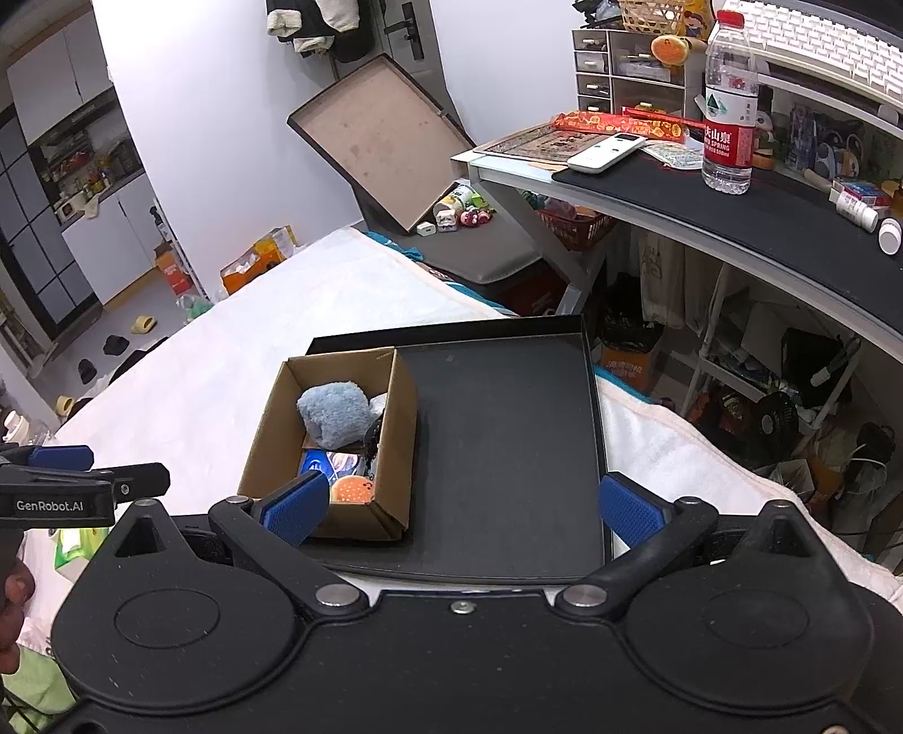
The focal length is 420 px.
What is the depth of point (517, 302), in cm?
91.3
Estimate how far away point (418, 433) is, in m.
0.498
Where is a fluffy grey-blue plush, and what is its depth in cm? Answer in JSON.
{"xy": [333, 411], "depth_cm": 44.2}
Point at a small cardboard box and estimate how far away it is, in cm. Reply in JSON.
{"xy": [280, 444], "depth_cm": 44.9}
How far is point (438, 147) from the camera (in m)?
0.964
